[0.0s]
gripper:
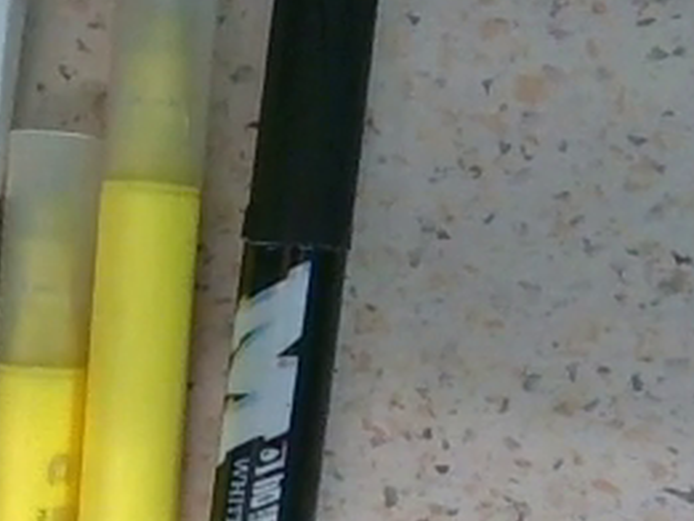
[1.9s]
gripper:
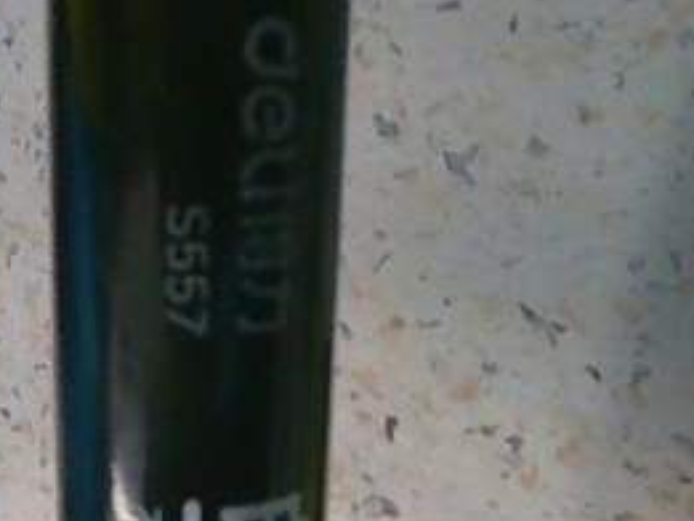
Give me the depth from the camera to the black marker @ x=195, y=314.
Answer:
5.2 cm
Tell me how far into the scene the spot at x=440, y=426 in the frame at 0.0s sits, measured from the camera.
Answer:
15.9 cm
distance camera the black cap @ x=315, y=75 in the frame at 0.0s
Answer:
14.9 cm
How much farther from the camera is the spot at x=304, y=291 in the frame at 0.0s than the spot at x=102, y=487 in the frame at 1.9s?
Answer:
9.2 cm
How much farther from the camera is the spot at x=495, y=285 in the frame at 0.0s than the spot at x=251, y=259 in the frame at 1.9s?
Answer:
10.6 cm
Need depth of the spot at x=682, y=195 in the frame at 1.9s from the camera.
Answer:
13.3 cm
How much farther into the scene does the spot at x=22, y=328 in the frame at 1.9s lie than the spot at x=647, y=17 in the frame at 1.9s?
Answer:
4.7 cm
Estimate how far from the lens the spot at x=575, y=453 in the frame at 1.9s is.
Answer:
13.9 cm
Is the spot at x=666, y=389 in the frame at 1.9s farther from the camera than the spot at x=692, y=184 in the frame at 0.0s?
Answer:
no
